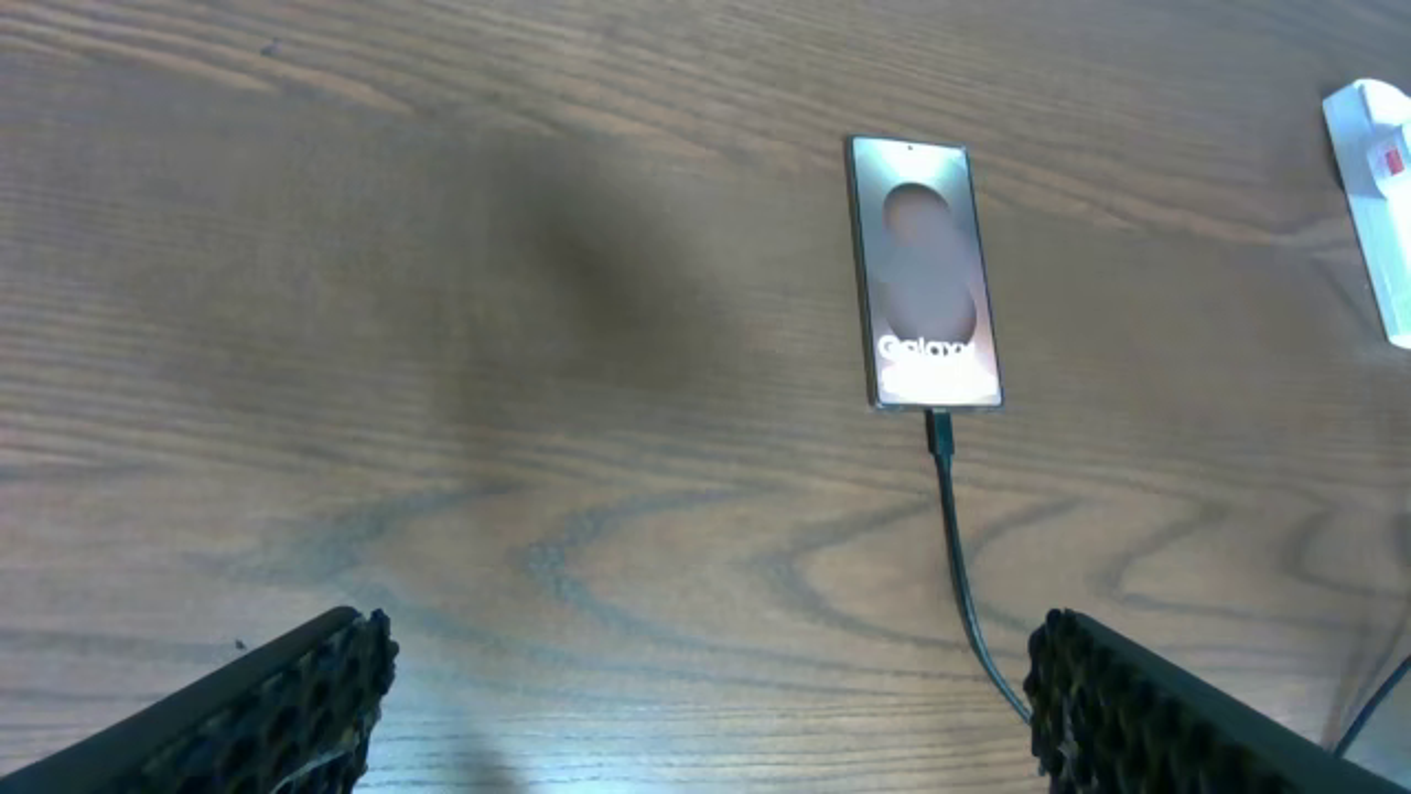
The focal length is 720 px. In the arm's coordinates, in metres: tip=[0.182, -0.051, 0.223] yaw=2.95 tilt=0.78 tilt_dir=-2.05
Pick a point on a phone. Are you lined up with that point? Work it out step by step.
Phone: at (922, 290)
Going straight down, the gripper lands at: (560, 621)
Error right in the image ~ 0.188 m
Error up in the image ~ 0.180 m
Image right, in the arm's axes = (cos(yaw), sin(yaw)) = (cos(2.95), sin(2.95)) = (-0.982, 0.190)
Image up, in the arm's axes = (-sin(yaw), cos(yaw)) = (-0.190, -0.982)
Move = error right * image right + error up * image up = 0.188 * (-0.982, 0.190) + 0.180 * (-0.190, -0.982) = (-0.219, -0.141) m
Goal = tip + move = (0.182, -0.051) + (-0.219, -0.141) = (-0.037, -0.192) m
Distance to move = sqrt((-0.219)**2 + (-0.141)**2) = 0.260 m
Lined up (within 0.02 m)? 0.260 >= 0.02, so no
